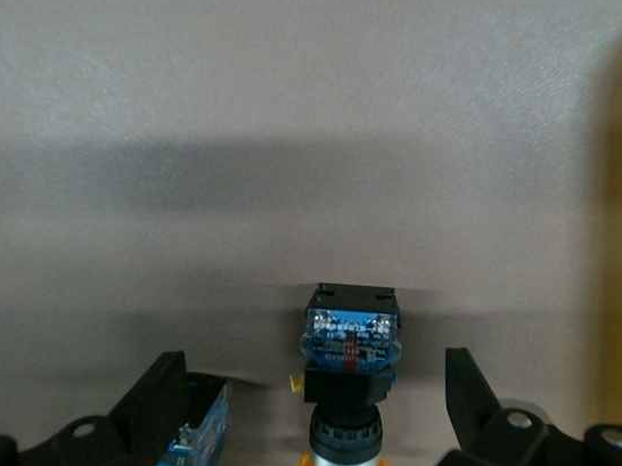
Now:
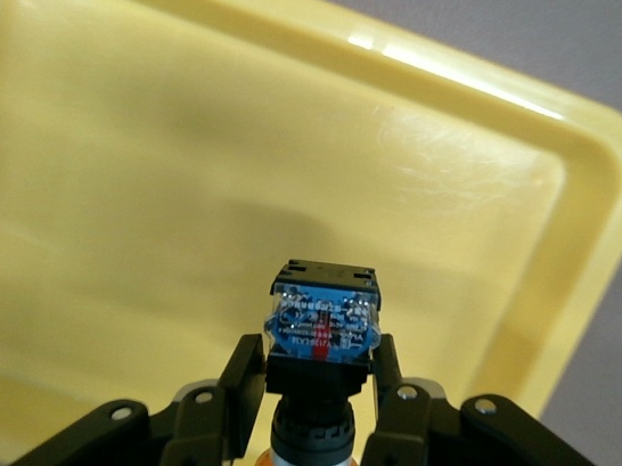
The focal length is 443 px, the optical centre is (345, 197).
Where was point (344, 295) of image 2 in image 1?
moved
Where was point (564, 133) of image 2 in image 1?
out of view
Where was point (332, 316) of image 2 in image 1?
moved
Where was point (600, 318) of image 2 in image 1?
out of view
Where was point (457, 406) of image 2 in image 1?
on the gripper
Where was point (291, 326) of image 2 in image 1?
moved
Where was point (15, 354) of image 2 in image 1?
out of view
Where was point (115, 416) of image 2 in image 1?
on the gripper
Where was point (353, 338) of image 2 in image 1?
moved
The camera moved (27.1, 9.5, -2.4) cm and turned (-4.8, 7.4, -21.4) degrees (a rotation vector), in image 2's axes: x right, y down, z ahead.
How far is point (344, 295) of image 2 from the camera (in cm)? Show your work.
Same point in image 1: it moved, so can't triangulate
Depth: about 13.2 cm
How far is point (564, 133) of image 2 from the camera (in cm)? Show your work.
Same point in image 1: out of view, so can't triangulate
Depth: about 19.1 cm
